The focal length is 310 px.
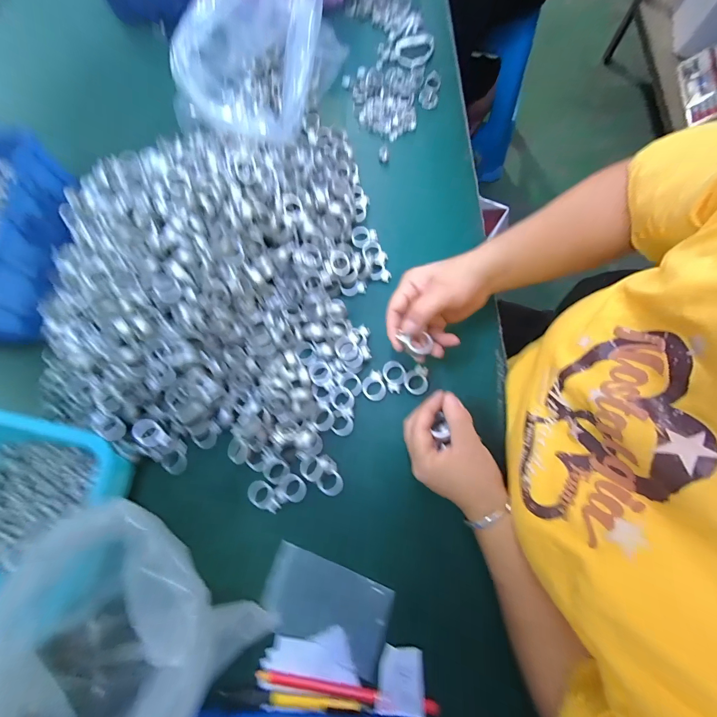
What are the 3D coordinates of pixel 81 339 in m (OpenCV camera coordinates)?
(-0.326, -0.023, 0.370)

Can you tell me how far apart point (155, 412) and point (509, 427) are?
0.397 m

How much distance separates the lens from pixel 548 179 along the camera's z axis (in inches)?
50.47

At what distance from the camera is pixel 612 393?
0.686 feet

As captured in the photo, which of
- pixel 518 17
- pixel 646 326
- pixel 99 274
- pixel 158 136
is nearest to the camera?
pixel 646 326

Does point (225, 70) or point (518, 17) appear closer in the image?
point (225, 70)

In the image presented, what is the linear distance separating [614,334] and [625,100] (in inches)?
66.53

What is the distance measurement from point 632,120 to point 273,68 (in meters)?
1.552

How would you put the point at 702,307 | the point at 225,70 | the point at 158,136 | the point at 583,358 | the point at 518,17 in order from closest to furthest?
the point at 702,307, the point at 583,358, the point at 225,70, the point at 158,136, the point at 518,17

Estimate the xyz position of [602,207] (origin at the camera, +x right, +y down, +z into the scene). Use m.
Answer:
(0.234, -0.144, 0.301)

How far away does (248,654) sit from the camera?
1.045 feet

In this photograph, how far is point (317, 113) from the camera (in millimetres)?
482

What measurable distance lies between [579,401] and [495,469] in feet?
0.301

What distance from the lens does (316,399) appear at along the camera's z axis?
374 millimetres

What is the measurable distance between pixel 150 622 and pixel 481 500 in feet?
0.872

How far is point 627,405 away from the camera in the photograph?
19.9 cm

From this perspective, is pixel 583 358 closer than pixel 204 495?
Yes

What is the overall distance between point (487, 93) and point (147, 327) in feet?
4.190

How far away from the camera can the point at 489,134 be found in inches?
45.93

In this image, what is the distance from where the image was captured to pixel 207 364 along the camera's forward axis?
37.2 centimetres

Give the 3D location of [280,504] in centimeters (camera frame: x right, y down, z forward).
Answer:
(-8.7, 16.3, 35.3)

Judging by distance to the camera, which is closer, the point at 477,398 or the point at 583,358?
the point at 583,358

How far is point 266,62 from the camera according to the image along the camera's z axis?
505 mm
